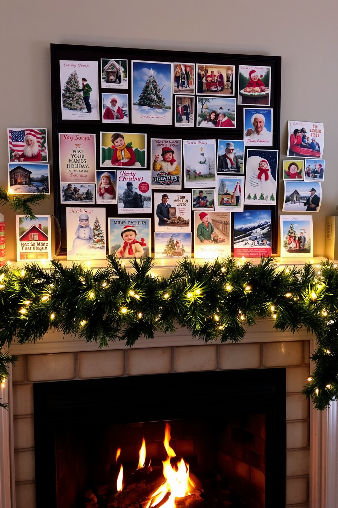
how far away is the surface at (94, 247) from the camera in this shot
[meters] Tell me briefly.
That's 1.56 m.
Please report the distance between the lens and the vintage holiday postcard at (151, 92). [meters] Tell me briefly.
It's roughly 1.56 m from the lens.
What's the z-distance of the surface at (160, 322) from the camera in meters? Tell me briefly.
Maybe 1.38 m.
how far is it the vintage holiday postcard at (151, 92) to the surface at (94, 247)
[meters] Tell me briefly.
The distance is about 0.46 m.
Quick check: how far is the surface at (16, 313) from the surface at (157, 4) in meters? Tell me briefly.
Best guess: 0.91 m.
